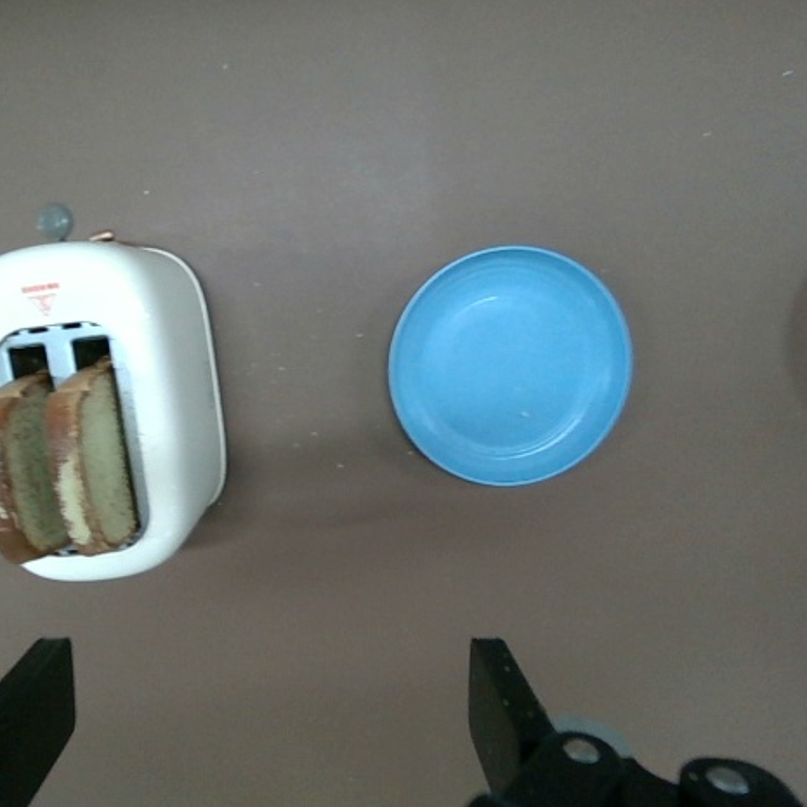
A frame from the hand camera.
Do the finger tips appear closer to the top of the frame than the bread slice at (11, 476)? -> No.
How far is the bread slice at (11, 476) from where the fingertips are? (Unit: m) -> 0.263 meters.
